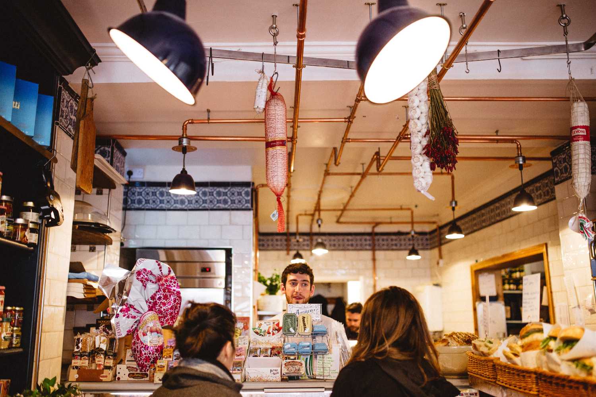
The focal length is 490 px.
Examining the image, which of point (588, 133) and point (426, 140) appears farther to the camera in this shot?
point (588, 133)

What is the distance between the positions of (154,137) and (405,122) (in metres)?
2.74

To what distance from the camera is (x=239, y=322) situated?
11.4ft

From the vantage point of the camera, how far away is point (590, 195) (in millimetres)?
5336

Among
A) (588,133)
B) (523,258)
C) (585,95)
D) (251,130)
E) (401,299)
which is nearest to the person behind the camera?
(401,299)

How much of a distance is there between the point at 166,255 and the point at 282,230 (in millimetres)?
3605

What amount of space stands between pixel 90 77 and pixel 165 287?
1.97 m

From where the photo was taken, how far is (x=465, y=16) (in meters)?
3.84

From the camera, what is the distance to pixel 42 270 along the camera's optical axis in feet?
11.3

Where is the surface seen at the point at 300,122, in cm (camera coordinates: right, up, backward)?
(3, 77, -495)

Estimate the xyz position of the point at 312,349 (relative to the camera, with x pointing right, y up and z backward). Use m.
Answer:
(0.09, -1.01, -3.29)

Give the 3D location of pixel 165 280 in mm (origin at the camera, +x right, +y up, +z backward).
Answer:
(-940, -583, -3488)

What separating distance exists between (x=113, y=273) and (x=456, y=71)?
10.7 feet

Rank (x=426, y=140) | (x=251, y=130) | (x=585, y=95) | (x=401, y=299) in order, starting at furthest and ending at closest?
(x=251, y=130) → (x=585, y=95) → (x=426, y=140) → (x=401, y=299)

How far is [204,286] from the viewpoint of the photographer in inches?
276

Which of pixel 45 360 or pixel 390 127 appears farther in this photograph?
pixel 390 127

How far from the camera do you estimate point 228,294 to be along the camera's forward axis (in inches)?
277

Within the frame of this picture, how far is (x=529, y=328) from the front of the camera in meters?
2.66

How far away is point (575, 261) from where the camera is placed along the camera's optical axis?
540 cm

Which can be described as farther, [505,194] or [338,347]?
[505,194]

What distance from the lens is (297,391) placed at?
3072 mm

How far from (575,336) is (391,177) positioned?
20.1 ft

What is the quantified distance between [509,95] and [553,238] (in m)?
2.65
